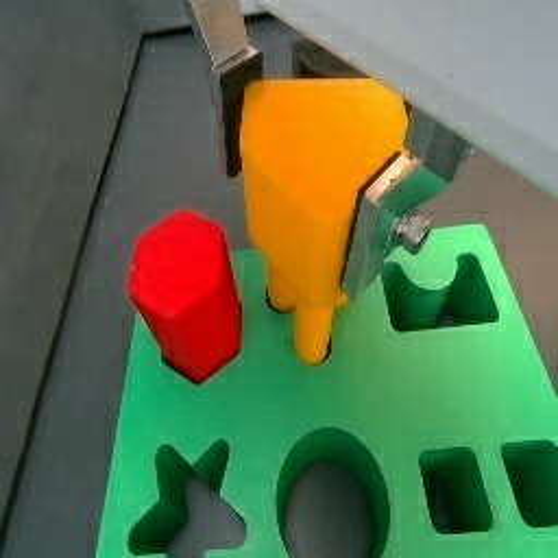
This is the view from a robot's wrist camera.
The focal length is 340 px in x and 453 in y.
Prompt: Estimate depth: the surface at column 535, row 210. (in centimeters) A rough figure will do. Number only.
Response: 29

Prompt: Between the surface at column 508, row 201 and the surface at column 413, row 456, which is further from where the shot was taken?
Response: surface at column 508, row 201

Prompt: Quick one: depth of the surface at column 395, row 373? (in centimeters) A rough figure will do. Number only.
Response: 18

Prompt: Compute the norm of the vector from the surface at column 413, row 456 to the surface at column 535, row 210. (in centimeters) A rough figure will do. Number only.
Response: 23

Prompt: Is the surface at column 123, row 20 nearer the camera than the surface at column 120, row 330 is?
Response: No.

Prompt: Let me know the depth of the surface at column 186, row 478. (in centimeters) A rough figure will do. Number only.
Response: 21

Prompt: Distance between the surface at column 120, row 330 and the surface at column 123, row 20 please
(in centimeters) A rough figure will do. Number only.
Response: 36

